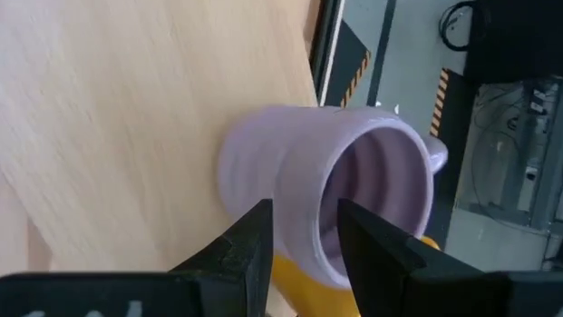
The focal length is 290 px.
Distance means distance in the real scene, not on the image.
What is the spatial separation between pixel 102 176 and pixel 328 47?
337 mm

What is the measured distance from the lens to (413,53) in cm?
183.7

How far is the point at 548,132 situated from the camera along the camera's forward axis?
84.85 inches

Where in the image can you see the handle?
(436, 157)

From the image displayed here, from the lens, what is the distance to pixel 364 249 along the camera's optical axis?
0.265ft

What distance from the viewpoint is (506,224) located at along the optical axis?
2877mm

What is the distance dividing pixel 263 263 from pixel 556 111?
2774 millimetres

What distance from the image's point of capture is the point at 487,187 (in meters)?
2.57

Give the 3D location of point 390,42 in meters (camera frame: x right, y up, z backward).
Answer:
(0.636, 0.678, -1.713)

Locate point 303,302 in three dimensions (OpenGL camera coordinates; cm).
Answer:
(1.5, -9.9, -20.1)

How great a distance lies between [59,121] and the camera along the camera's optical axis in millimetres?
154

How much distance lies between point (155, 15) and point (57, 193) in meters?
0.11

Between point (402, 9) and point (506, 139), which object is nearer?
point (402, 9)

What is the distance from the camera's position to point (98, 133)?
0.538 ft

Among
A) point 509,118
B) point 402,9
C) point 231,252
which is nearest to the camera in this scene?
point 231,252

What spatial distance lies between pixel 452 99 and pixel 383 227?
7.876ft

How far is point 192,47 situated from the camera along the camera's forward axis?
0.606ft

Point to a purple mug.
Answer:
[328,190]

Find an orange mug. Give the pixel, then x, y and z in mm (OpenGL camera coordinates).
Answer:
[292, 277], at (8, -87, -214)

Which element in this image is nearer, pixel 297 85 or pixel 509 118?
pixel 297 85
